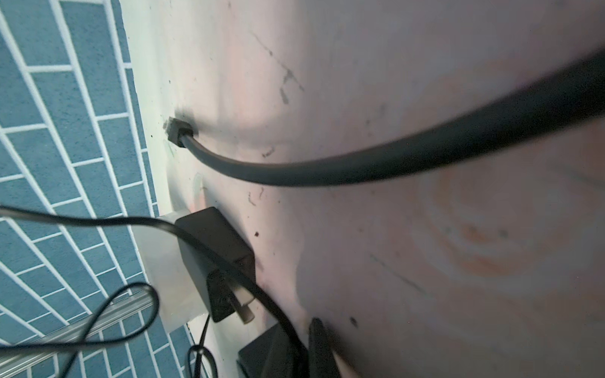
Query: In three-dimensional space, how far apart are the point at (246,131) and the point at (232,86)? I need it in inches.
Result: Approximately 0.7 inches.
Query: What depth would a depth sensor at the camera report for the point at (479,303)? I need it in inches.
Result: I'd say 1.9 inches.
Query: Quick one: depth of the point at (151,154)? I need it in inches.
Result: About 12.8 inches.
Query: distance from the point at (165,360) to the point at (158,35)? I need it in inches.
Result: The distance is about 26.8 inches.
